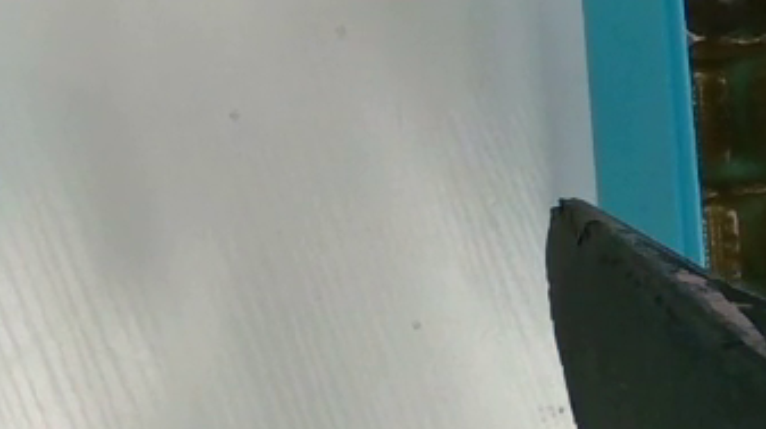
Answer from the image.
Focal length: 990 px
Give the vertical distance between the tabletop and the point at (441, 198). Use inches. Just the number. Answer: 0.0
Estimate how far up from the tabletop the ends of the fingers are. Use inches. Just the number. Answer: 6.3
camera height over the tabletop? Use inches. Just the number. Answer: 12.2
